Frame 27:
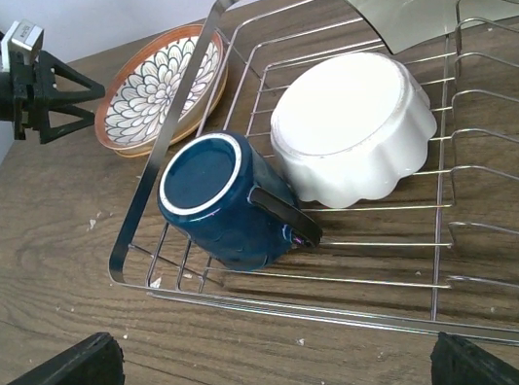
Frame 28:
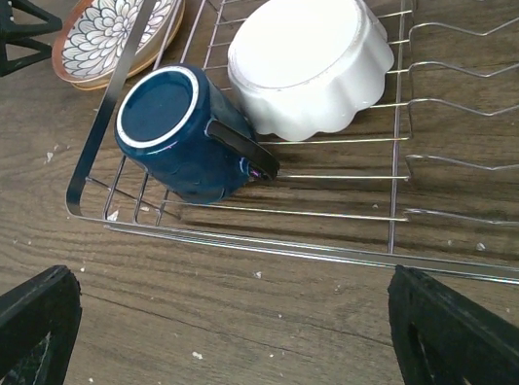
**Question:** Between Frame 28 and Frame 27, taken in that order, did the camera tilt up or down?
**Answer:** up

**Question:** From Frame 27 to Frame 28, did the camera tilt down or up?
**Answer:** down

